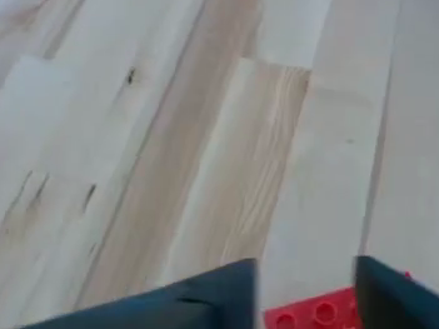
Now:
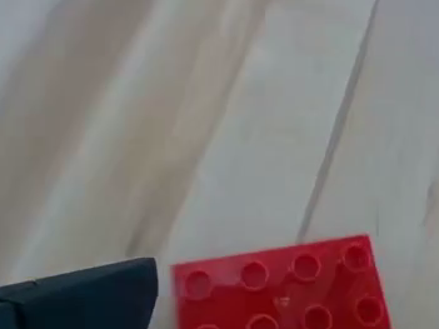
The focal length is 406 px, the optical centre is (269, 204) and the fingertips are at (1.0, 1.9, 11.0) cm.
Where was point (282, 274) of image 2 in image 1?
[346, 310]
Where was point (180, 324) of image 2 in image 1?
out of view
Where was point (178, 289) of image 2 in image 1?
out of view
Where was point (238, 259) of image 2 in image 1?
[312, 302]
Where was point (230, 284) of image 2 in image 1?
[309, 322]
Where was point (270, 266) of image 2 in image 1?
[337, 304]
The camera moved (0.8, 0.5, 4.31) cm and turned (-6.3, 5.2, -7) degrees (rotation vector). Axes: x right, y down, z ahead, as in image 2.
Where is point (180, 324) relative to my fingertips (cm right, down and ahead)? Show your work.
In image 1: out of view, so can't triangulate
Estimated depth: about 11.8 cm
Right of the camera = (x - centre x) * depth / focal length = (180 - 269) * 11.8 / 406 = -2.6 cm
Down from the camera = (y - centre y) * depth / focal length = (324 - 204) * 11.8 / 406 = 3.5 cm
From the fingertips = (right, down, depth) - fingertips = (-2.6, 3.5, 11.8) - (1.0, 1.9, 11.0) = (-3.6, 1.6, 0.8) cm
Would the fingertips close on that exact spot? maybe
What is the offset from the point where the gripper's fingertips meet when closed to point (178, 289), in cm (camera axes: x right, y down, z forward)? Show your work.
In image 1: out of view, so can't triangulate
Estimated depth: about 12.0 cm
Right of the camera = (x - centre x) * depth / focal length = (178 - 269) * 12.0 / 406 = -2.7 cm
Down from the camera = (y - centre y) * depth / focal length = (289 - 204) * 12.0 / 406 = 2.5 cm
From the fingertips = (right, down, depth) - fingertips = (-2.7, 2.5, 12.0) - (1.0, 1.9, 11.0) = (-3.7, 0.6, 1.0) cm
Would the fingertips close on that exact spot? maybe
